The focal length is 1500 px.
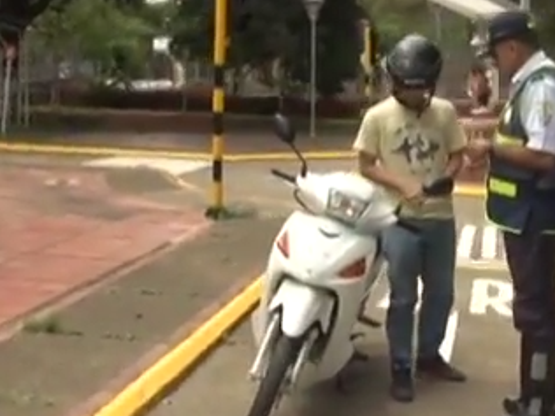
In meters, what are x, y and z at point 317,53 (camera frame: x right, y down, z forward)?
(0.99, -3.88, 37.53)

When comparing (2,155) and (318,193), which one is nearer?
(318,193)

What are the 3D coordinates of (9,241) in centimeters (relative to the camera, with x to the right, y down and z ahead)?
(-228, 28, 1294)

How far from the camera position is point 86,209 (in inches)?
623

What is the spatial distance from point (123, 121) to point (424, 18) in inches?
1075

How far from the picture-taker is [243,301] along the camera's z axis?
998 cm

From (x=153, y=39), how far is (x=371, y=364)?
4953 centimetres

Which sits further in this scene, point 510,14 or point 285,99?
point 285,99

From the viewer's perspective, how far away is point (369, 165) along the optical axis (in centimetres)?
727

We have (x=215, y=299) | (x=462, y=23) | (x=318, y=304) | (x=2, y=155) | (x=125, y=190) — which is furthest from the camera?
(x=462, y=23)

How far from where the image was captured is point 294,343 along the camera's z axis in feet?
20.9

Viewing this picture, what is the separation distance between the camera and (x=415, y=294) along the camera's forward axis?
751cm

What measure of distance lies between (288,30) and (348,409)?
28.4 m

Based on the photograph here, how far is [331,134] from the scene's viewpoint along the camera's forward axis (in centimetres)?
3468

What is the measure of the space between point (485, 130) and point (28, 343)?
4403 millimetres

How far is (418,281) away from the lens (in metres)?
7.63

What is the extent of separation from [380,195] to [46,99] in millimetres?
38888

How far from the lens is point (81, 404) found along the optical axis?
284 inches

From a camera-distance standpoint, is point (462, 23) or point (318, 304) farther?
point (462, 23)

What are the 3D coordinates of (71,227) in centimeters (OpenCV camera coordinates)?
(-193, 18, 1413)

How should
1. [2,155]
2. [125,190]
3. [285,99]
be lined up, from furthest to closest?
1. [285,99]
2. [2,155]
3. [125,190]

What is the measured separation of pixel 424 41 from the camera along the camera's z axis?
23.4 ft

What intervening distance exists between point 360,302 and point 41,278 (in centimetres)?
474
